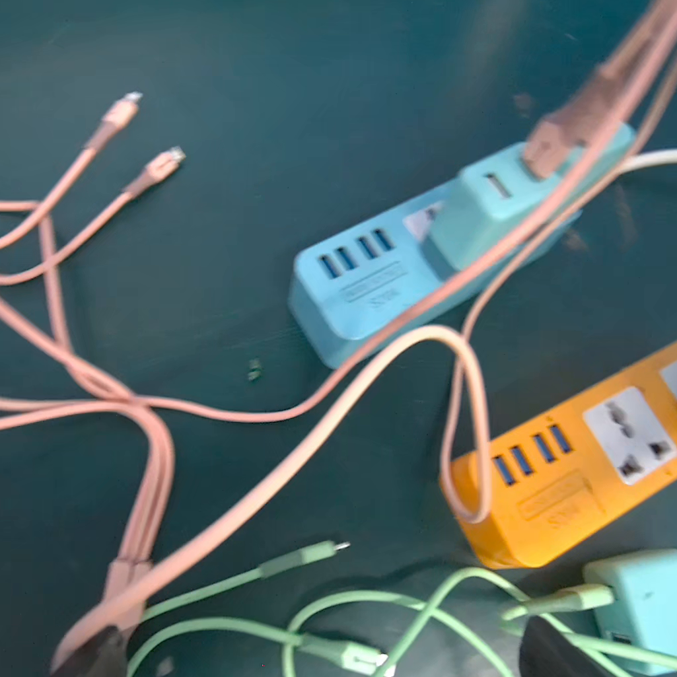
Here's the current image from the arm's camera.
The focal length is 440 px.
In the wrist camera view, aligning the jaws with the blue power strip near (414, 271) takes a move of 44 mm to the right and 36 mm up.
The remaining forward travel before the fingers are even with the blue power strip near (414, 271) is 144 mm.
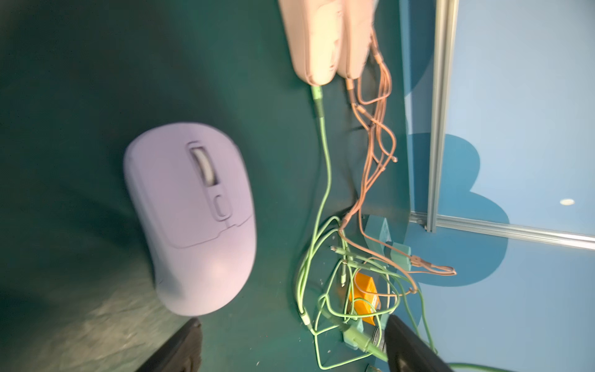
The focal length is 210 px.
In the wrist camera view, aligning the jaws with the pink mouse near (313, 42) takes a move of 15 mm to the right and 117 mm up.
The remaining forward travel before the fingers are even with the pink mouse near (313, 42) is 130 mm.
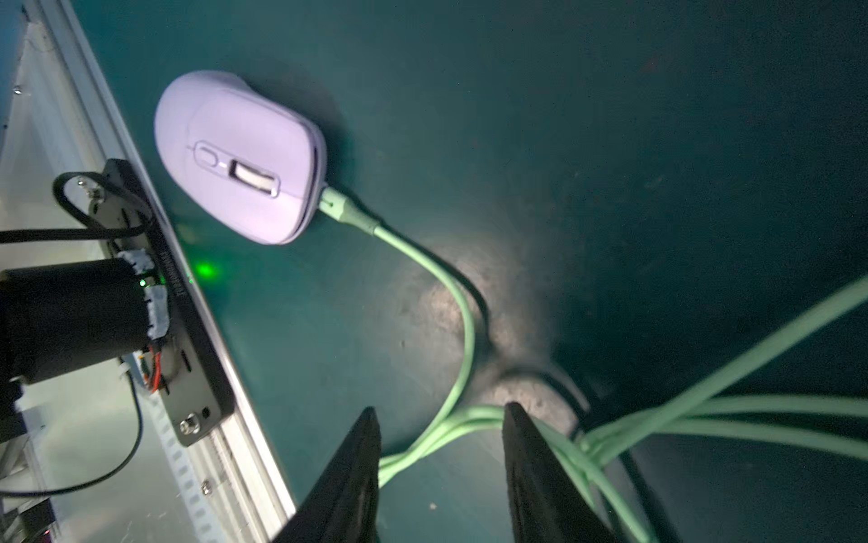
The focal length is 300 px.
In the wrist camera view, aligning the jaws with the purple mouse near (239, 159) takes a move of 82 mm to the left and 65 mm up.
The remaining forward travel before the fingers are even with the purple mouse near (239, 159) is 66 mm.
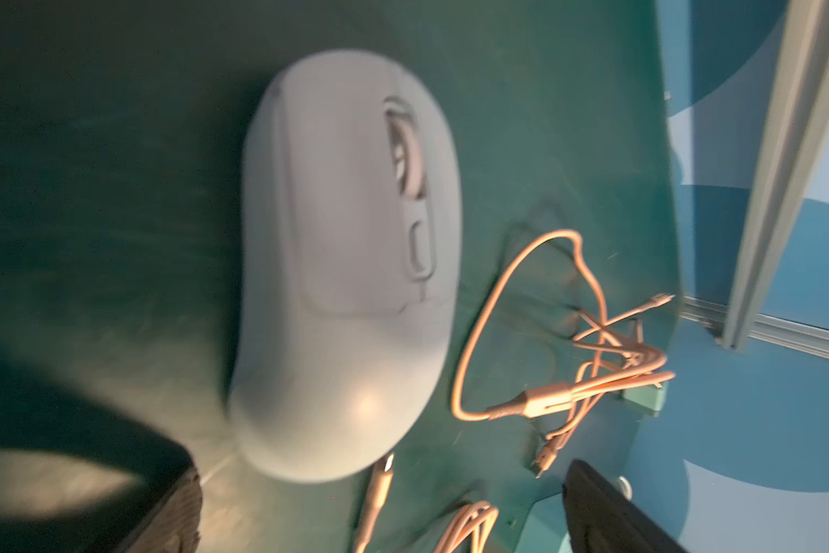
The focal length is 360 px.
In the wrist camera view, aligning the jaws with the wireless mouse near (345, 270) takes a move of 8 mm to the left and 50 mm up.
The remaining forward travel before the fingers are even with the wireless mouse near (345, 270) is 8 mm.
